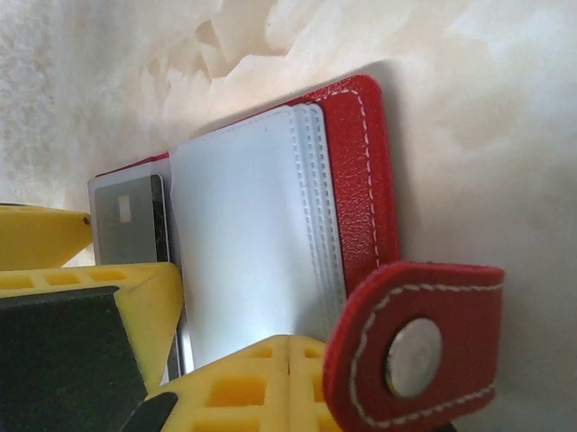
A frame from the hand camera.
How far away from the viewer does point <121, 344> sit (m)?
0.093 meters
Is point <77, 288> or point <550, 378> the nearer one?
point <550, 378>
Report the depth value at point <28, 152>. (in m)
0.294 meters
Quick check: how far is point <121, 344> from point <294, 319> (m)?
0.046 meters
